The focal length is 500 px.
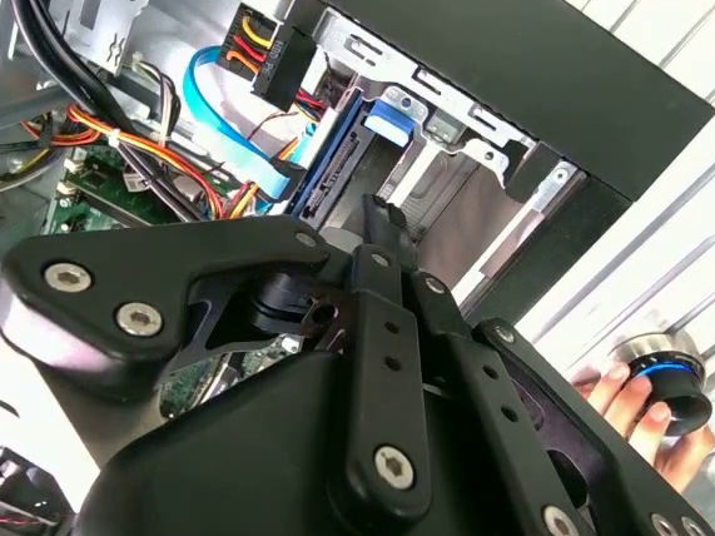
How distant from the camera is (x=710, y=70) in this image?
0.307 m

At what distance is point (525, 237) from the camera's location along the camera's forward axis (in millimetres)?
182

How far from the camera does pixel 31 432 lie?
7.0cm

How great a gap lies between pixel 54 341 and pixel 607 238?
373 millimetres

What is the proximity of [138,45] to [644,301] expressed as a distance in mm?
409

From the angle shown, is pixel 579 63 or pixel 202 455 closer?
pixel 202 455

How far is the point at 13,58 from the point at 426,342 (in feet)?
0.817

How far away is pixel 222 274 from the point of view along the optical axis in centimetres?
9.3

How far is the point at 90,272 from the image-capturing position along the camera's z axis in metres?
0.074

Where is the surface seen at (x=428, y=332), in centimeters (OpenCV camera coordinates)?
(1.6, 1.4, 11.2)

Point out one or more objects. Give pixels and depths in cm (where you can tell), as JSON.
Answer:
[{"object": "disk", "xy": [331, 163], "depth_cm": 19.3}, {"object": "light-blue flat cable", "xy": [194, 97]}]

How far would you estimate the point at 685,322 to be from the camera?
15.38 inches

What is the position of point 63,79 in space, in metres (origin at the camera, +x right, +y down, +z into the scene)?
(-0.138, -0.088, 0.224)

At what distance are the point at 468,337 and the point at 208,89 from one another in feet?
0.929

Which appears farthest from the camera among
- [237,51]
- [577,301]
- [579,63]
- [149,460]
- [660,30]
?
[577,301]

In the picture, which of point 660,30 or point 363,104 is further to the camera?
point 660,30

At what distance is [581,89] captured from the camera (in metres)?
0.152

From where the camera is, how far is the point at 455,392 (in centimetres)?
9.6
